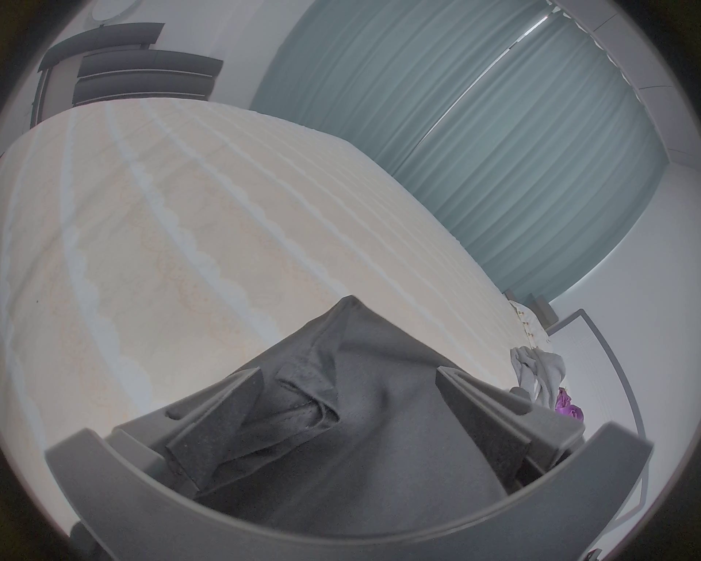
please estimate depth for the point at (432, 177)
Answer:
1171mm from the camera.
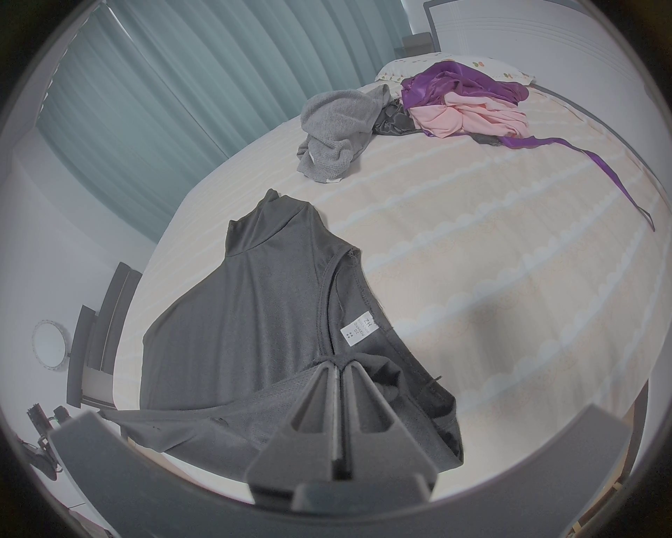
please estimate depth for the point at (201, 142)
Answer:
1068mm from the camera.
